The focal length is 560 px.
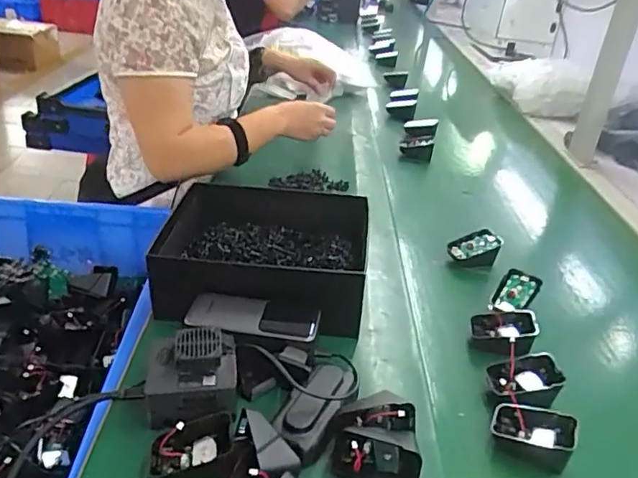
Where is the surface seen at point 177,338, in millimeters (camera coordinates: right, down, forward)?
(-130, 92, 523)

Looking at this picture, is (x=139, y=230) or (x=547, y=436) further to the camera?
(x=139, y=230)

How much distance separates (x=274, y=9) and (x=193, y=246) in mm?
2167

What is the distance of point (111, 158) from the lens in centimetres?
106.4

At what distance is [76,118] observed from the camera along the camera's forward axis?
1.483 metres

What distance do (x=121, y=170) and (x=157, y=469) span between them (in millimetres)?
663

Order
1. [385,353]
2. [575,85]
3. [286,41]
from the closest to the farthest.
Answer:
[385,353]
[575,85]
[286,41]

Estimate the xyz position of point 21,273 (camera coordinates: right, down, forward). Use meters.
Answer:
(-0.494, 0.058, 0.938)

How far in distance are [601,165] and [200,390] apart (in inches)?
42.48

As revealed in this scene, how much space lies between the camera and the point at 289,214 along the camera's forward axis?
750mm

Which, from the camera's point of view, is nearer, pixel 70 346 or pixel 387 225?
pixel 70 346

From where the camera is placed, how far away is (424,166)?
3.762 ft

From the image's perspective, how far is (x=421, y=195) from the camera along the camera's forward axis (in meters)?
1.074

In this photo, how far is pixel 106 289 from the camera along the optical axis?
873mm

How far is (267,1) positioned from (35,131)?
148.3 cm

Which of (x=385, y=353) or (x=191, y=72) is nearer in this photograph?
(x=385, y=353)

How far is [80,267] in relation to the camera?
3.103ft

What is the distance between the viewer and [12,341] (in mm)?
781

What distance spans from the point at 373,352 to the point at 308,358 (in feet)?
0.295

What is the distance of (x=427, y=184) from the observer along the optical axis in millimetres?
1098

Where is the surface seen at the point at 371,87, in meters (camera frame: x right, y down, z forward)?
(0.143, -0.416, 1.547)

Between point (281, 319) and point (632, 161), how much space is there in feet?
3.230

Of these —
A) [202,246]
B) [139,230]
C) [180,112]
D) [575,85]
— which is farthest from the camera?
[575,85]
